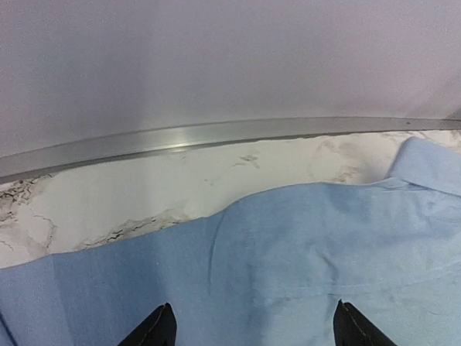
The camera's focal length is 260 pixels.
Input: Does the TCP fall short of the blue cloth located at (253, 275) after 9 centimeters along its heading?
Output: no
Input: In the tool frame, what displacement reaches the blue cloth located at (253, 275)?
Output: left: 0.1 centimeters / down: 4.1 centimeters / forward: 6.7 centimeters
